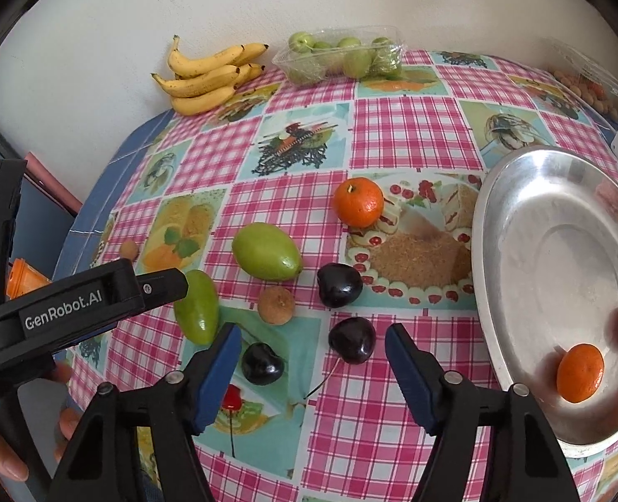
distance camera the round steel plate at pixel x=515, y=208
In millimeters, please. No need to be exact. Tell me briefly.
=> Roughly 144 mm.
distance camera pixel x=476, y=172
In millimeters, please. No need to be exact. Tell me briefly.
=> Roughly 174 mm.
distance camera pixel x=442, y=235
In millimeters, please. No need to be exact. Tell me briefly.
=> Roughly 162 mm.
distance camera pixel x=248, y=146
In millimeters, please. No need to be exact. Tell me briefly.
=> Roughly 281 mm.
